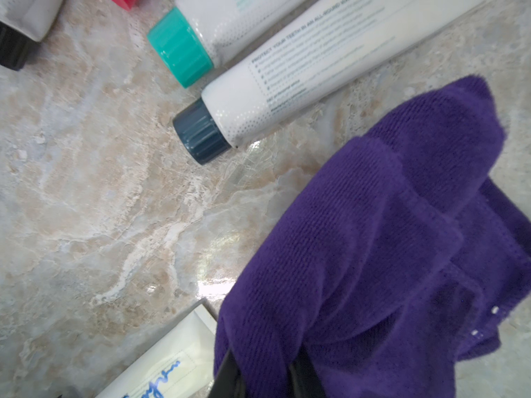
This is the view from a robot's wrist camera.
How far is the green cap at pixel (171, 37) displaced sideways from the gripper fingers, in centimetres? Round it. Answer in JSON. Use signs: + is right.
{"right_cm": -5}
The tube at pixel (346, 35) sideways from the fingers: how far, in centimetres? Round it. Answer in JSON. Count right as positive.
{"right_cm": 3}
Before grasping the dark blue cap at pixel (197, 130), what lateral and vertical alignment move is needed, in centimetres? Round it. Answer in JSON. Count right and down as positive.
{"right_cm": -4, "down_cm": -7}
The dark blue cap at pixel (197, 130): still ahead of the fingertips after they advance 9 centimetres in the direction they face? Answer in JSON.
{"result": false}
Looking at the wrist feed, should the fingers be moved up or down to point at the tube at pixel (346, 35)? Answer in JSON.
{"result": "up"}
